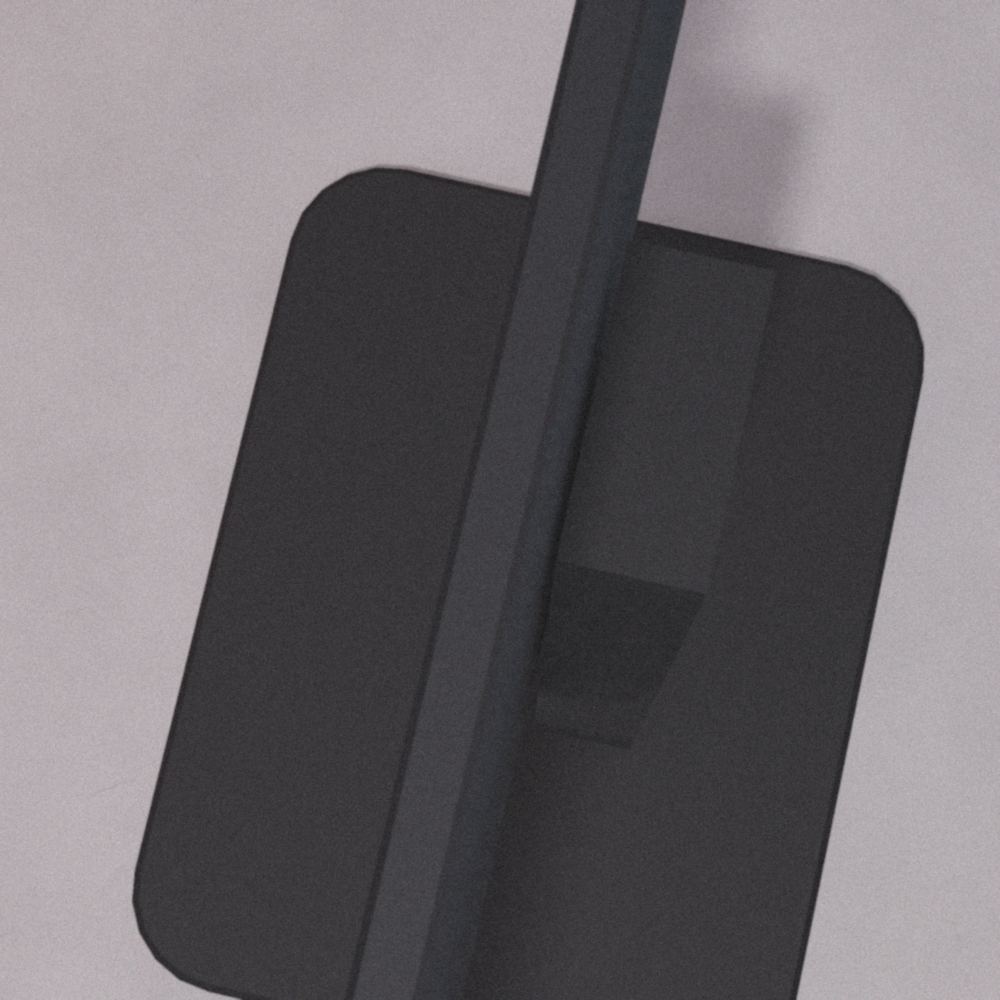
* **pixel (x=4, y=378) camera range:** 75.3 cm
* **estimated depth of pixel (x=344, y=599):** 73.2 cm
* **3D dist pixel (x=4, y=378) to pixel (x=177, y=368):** 4.6 cm
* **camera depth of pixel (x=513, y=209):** 75.1 cm
